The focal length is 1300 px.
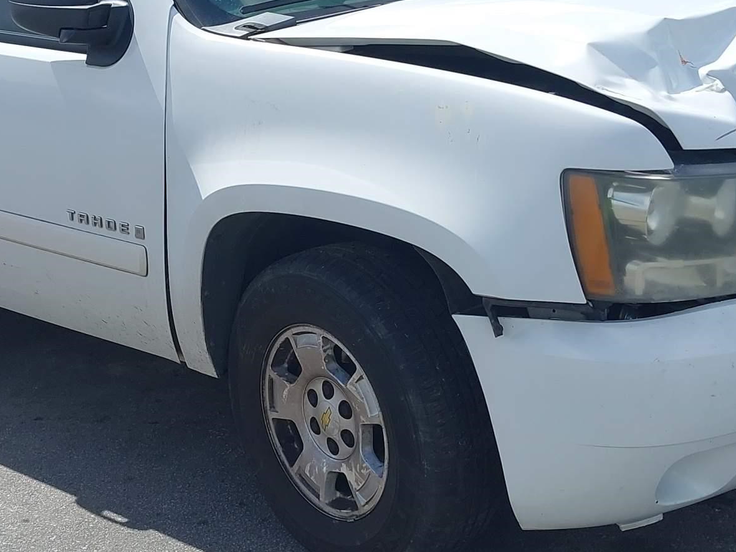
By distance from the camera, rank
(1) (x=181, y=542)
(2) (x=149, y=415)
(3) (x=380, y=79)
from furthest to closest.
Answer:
(2) (x=149, y=415) → (1) (x=181, y=542) → (3) (x=380, y=79)

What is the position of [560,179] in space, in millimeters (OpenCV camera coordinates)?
(400, -201, 2737)

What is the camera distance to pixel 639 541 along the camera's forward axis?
3616mm

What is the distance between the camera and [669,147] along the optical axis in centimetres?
276

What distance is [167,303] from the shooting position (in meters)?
3.57

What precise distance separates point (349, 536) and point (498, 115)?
3.85 feet

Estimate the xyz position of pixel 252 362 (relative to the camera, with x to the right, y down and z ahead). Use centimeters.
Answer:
(-30, 23, 339)

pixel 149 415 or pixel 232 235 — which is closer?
pixel 232 235

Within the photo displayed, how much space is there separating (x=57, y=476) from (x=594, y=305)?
201 centimetres

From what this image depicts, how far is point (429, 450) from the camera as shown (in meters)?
3.02

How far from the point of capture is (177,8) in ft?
11.3

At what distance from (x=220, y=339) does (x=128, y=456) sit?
837 millimetres

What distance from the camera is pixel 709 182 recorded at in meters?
2.76

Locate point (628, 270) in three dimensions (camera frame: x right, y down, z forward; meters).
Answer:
(0.54, -0.01, 2.75)

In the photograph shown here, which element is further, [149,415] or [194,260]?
[149,415]

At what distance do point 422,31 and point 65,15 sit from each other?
982mm

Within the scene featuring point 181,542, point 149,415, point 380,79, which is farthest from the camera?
point 149,415

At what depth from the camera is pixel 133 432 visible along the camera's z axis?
173 inches

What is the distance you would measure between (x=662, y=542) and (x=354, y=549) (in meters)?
0.87

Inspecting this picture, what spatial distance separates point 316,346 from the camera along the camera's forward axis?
128 inches

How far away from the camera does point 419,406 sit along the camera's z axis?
300 centimetres

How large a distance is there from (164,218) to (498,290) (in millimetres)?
1069
